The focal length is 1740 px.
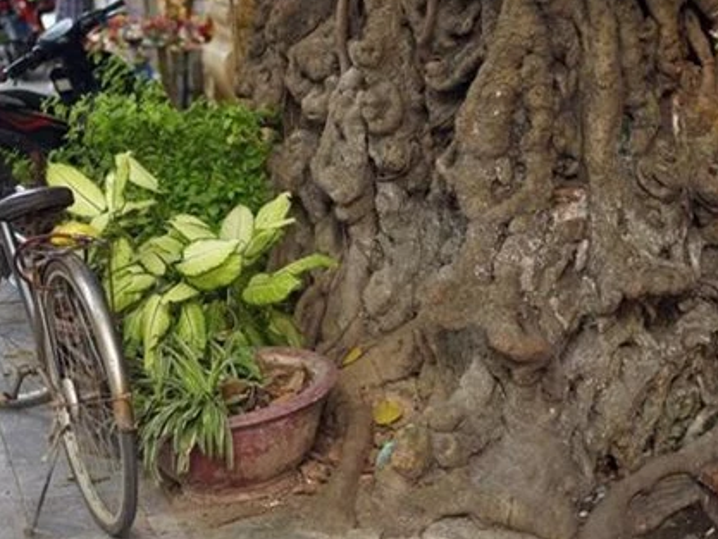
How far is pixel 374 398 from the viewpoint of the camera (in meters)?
6.60

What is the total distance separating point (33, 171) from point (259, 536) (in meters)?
3.00

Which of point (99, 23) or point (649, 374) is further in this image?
point (99, 23)

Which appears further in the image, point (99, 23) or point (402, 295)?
point (99, 23)

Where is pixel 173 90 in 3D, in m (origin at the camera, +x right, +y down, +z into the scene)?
(-1.44, -1.38, 13.43)

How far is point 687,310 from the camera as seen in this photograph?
20.3ft

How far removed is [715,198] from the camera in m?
6.09

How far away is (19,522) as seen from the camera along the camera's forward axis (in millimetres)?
6177

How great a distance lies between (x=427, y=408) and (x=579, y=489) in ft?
1.98

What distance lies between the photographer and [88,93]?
928cm

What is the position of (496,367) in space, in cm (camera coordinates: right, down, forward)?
(48, 34, 613)

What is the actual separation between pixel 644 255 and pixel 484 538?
3.75ft

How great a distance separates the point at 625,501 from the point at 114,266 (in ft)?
7.08

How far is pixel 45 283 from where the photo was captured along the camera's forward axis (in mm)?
6358

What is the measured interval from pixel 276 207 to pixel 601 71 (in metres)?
1.47

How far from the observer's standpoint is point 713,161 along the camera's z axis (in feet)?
20.1

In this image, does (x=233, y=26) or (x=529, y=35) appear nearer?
(x=529, y=35)

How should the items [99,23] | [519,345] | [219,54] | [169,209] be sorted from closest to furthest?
[519,345] < [169,209] < [99,23] < [219,54]

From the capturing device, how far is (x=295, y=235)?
755 centimetres

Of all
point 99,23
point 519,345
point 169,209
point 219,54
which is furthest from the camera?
point 219,54

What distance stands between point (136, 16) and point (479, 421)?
8.11 m

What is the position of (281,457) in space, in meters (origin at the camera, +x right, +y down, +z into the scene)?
(-0.28, 0.68, 6.30)

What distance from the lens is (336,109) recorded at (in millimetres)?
7016
